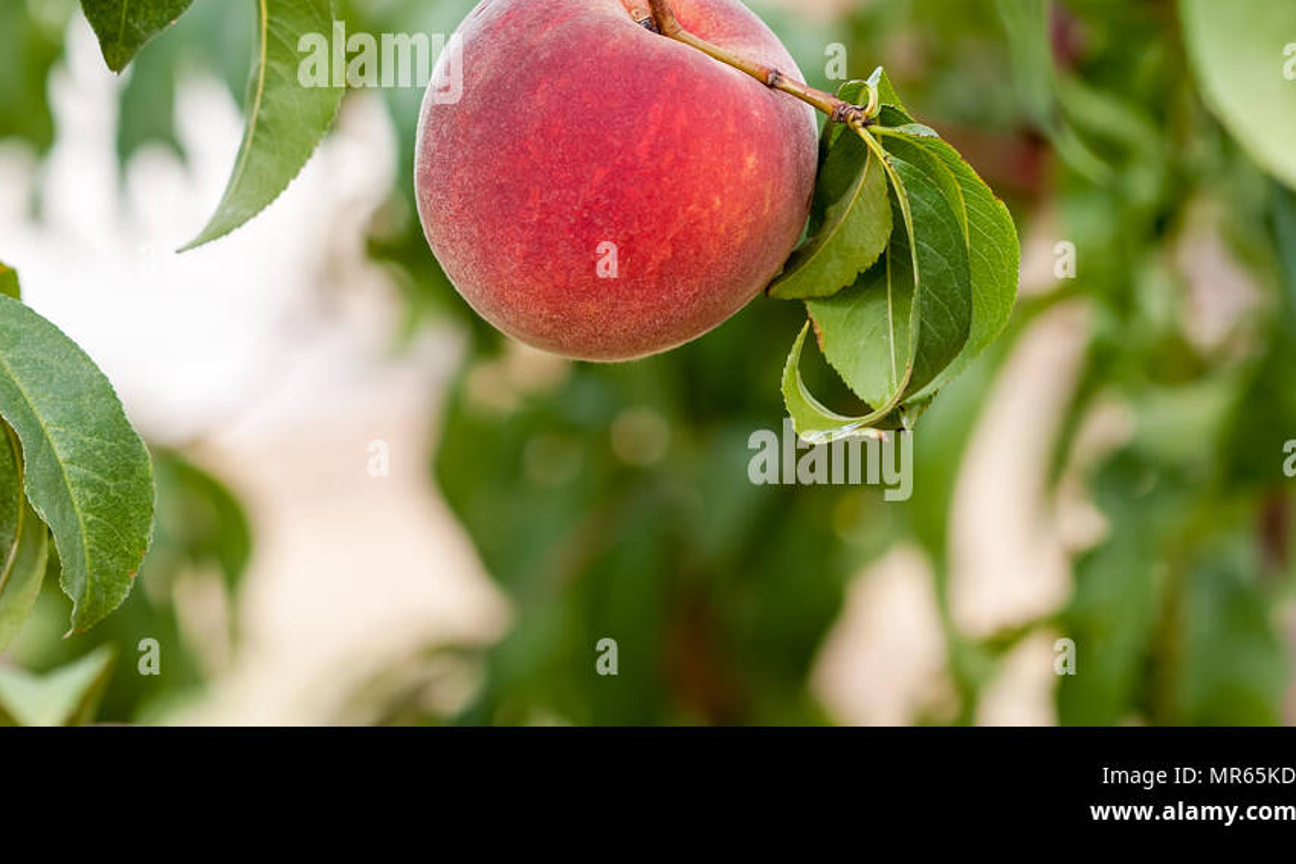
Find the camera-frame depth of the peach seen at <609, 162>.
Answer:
0.502 meters
